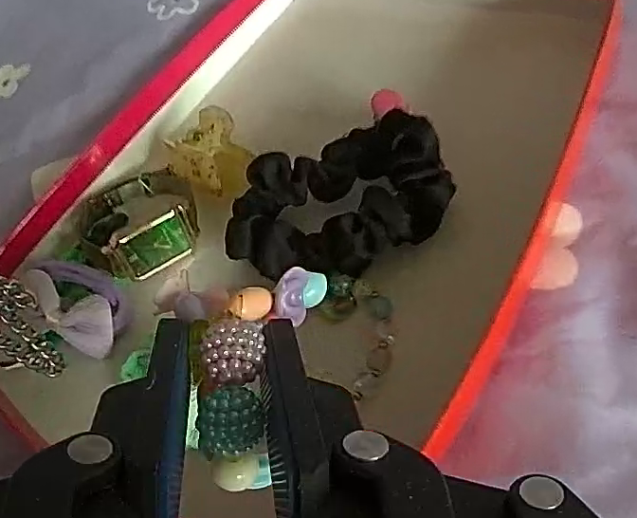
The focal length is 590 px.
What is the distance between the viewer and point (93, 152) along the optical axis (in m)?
0.270

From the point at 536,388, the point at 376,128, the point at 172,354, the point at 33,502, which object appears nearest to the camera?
the point at 33,502

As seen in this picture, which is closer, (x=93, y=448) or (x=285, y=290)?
(x=93, y=448)

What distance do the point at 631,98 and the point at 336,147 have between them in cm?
12.9

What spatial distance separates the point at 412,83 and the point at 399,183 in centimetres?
8.3

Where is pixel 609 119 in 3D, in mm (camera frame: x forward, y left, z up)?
(212, -120, 52)

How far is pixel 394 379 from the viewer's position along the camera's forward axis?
17.8 centimetres

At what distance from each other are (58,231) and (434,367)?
0.189 m

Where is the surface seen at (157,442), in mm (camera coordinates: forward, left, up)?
(83, 23, -28)

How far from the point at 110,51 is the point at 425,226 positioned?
0.261m

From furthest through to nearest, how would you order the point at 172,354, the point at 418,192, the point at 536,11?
1. the point at 536,11
2. the point at 418,192
3. the point at 172,354

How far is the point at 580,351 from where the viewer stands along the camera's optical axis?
0.167m

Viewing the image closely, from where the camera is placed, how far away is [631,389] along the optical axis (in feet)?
0.510

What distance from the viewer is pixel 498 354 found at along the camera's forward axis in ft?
0.571

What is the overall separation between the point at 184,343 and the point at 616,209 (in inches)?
6.25

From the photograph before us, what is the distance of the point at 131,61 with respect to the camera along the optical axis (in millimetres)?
334

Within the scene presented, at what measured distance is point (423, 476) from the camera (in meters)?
0.080

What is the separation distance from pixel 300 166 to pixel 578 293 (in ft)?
0.367

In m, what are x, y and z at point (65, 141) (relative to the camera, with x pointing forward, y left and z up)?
(0.310, 0.145, 0.066)

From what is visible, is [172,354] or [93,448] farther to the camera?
[172,354]

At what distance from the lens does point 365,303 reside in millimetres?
198

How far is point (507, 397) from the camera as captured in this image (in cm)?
16.6

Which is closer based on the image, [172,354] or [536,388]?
[172,354]
